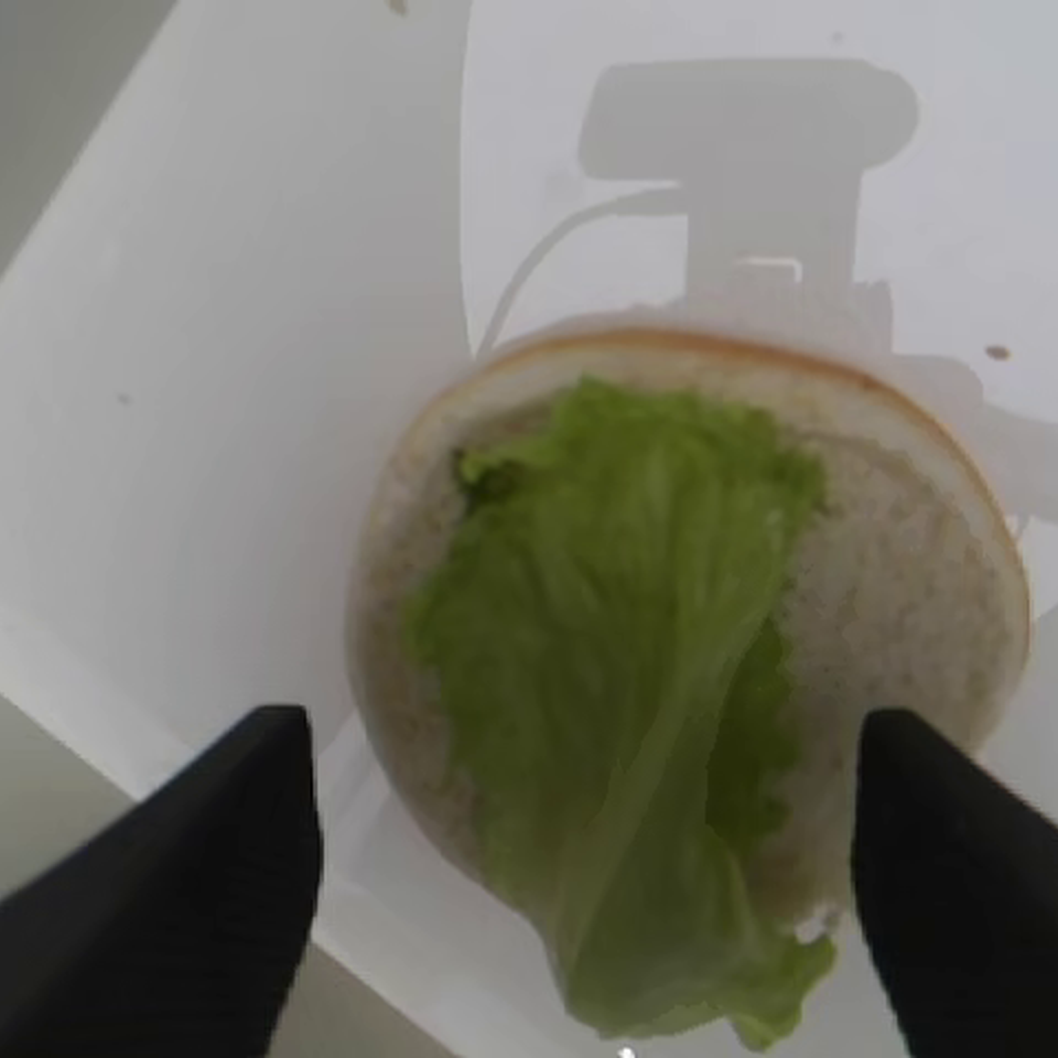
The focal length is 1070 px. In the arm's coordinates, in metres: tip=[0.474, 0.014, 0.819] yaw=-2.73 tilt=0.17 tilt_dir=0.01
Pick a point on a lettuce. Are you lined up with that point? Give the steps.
Lettuce: pixel (594, 629)
Where the gripper would land: (628, 639)
Gap right in the image ≈ -0.001 m
Gap up in the image ≈ 0.015 m
Image right, in the arm's axes = (cos(yaw), sin(yaw)) = (cos(-2.73), sin(-2.73)) = (-0.916, -0.400)
Image up, in the arm's axes = (-sin(yaw), cos(yaw)) = (0.400, -0.916)
Move = gap right × image right + gap up × image up = -0.001 × (-0.916, -0.400) + 0.015 × (0.400, -0.916) = (0.007, -0.013) m
Goal = tip + move = (0.474, 0.014) + (0.007, -0.013) = (0.481, 0.001) m
Length of the move = √(0.007² + (-0.013)²) = 0.015 m
Lined up (within 0.02 m)? 0.015 < 0.02, so yes
